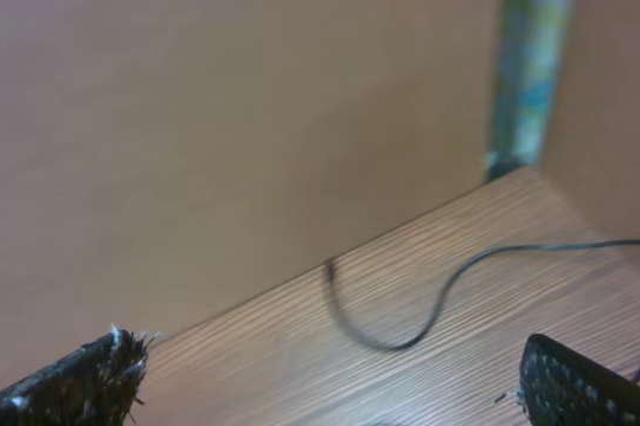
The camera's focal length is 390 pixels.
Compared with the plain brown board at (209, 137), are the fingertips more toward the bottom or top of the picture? The fingertips are closer to the bottom edge than the plain brown board at (209, 137).
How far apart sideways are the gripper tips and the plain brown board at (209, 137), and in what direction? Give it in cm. Maybe 11.0 centimeters to the left.
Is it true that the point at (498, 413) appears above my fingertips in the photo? No.
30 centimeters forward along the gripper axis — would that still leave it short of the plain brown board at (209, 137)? No
